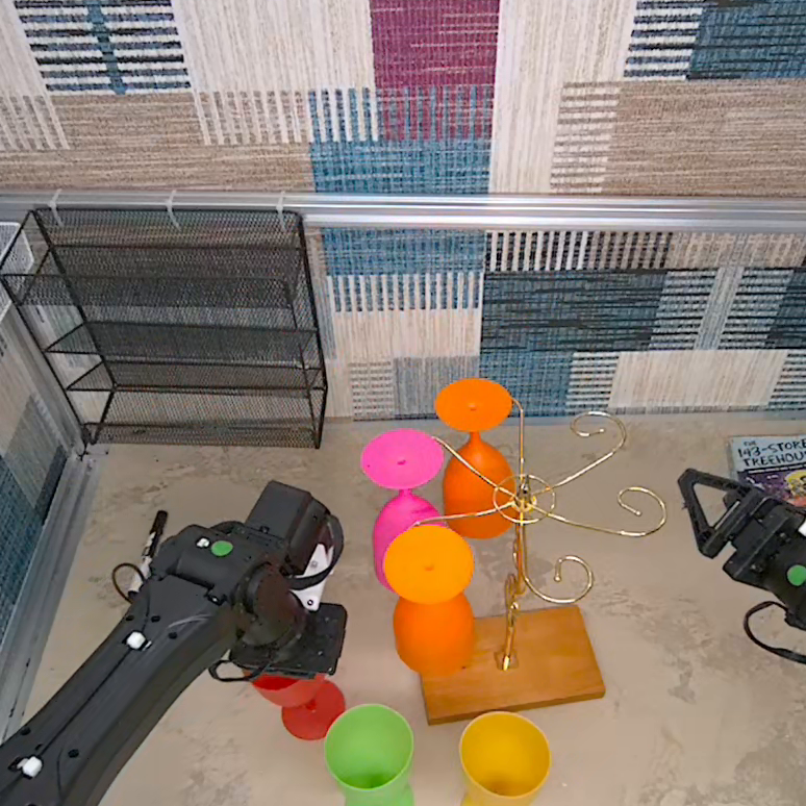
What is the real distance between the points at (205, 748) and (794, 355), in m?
1.00
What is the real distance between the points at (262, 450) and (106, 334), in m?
0.27
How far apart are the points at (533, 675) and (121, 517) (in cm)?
62.4
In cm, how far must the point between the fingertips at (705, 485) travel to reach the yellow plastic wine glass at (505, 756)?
33.2
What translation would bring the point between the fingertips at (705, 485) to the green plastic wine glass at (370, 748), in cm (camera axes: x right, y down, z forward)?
-29.9, 26.1, 10.6
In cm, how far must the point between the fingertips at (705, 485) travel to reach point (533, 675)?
36.5
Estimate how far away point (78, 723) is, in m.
0.46
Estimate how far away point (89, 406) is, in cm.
122.1
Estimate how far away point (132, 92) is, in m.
0.87
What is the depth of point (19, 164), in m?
0.93
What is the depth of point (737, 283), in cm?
109.9
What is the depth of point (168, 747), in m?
0.92
